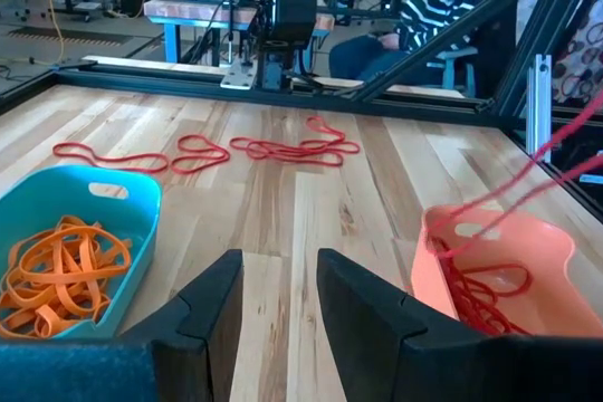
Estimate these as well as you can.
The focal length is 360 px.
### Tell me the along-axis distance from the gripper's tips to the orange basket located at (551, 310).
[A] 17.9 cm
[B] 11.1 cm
[B]

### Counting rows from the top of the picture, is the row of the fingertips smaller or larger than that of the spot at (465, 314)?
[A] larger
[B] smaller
[B]

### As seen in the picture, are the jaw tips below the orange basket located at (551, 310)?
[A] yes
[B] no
[B]

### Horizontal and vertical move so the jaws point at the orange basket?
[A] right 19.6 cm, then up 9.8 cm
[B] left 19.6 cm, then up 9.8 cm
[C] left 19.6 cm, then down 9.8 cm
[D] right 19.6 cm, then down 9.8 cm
[D]

